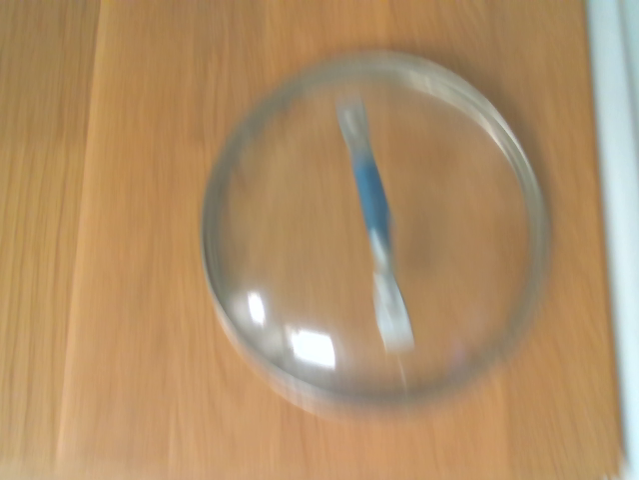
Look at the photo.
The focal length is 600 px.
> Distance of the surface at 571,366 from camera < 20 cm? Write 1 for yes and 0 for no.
0
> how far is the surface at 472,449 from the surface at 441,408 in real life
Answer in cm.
2.2
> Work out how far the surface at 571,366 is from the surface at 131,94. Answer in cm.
25.4
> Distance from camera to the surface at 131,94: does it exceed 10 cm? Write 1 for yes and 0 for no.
1
